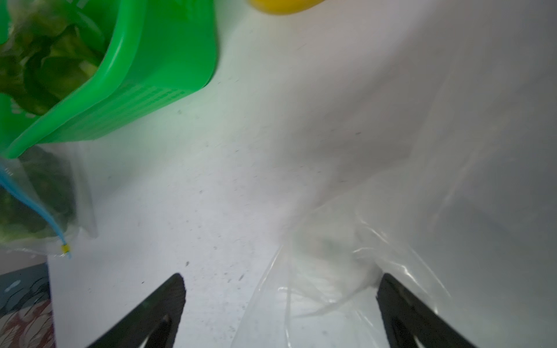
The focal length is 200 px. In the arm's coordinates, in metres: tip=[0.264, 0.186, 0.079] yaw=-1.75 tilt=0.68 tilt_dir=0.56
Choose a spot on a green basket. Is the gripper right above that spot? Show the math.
Green basket: at (159, 62)
Spot straight below the gripper: (322, 241)
Gap right in the picture ≈ -0.111 m
Gap up in the picture ≈ 0.132 m
Picture right, in the arm's axes = (cos(yaw), sin(yaw)) = (cos(-1.75), sin(-1.75)) = (-0.178, -0.984)
Picture up, in the arm's axes = (-sin(yaw), cos(yaw)) = (0.984, -0.178)
Move = gap right × picture right + gap up × picture up = -0.111 × (-0.178, -0.984) + 0.132 × (0.984, -0.178) = (0.150, 0.086) m
Target = tip + move = (0.264, 0.186) + (0.150, 0.086) = (0.414, 0.272) m
Distance to move = √(0.150² + 0.086²) = 0.173 m
Lined up (within 0.02 m)? 0.173 ≥ 0.02, so no
